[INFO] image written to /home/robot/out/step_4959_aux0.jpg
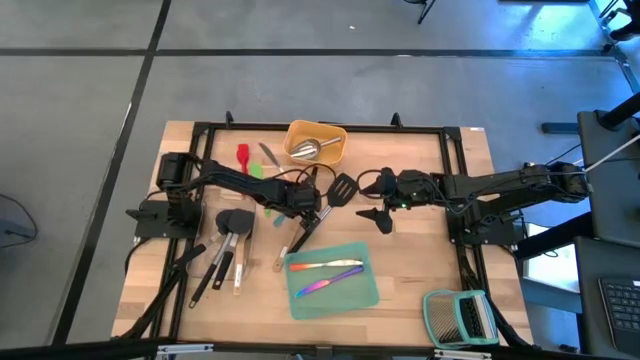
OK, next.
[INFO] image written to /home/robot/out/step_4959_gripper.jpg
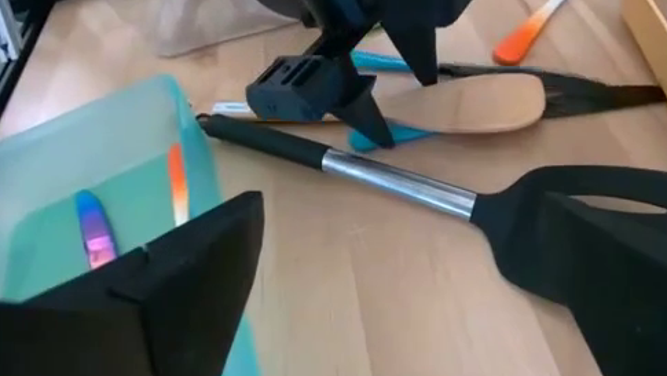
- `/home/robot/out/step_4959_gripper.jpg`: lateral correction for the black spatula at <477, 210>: Right.
